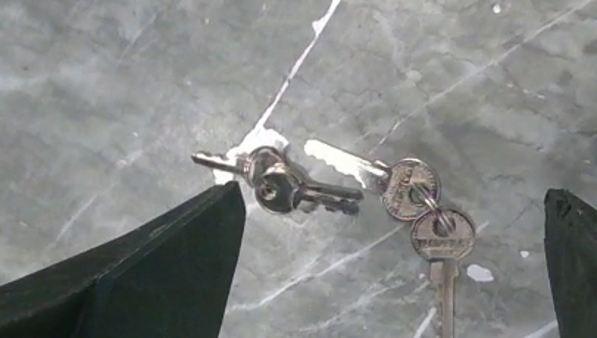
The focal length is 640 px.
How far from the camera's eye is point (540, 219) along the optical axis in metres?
0.19

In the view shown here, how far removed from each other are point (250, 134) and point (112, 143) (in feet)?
0.16

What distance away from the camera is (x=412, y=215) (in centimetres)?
19.9

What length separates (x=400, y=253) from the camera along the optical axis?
20.3cm

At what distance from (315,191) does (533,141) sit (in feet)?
0.23

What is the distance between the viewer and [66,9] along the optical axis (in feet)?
0.74

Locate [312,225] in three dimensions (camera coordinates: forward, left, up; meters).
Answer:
(0.211, -0.005, -0.018)

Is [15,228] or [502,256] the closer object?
[502,256]

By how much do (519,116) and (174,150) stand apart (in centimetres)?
11.3

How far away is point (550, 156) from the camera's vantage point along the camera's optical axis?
7.25 inches

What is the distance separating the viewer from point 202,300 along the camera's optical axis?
13.1 cm

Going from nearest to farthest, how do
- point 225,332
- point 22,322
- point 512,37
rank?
point 22,322 → point 512,37 → point 225,332

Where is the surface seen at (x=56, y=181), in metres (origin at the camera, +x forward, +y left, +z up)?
(0.237, 0.081, -0.004)

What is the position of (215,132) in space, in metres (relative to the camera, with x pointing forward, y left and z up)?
(0.217, 0.026, 0.012)

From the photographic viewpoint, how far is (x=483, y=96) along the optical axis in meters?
0.19

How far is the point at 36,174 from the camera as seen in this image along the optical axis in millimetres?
240

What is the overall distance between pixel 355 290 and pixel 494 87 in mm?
79

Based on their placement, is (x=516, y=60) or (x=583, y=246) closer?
(x=583, y=246)

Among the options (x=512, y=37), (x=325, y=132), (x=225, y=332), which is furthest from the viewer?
(x=225, y=332)

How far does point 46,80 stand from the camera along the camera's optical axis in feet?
0.76

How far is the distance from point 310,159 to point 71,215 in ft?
0.29

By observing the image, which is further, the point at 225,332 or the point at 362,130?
the point at 225,332

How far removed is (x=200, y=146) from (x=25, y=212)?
70 mm
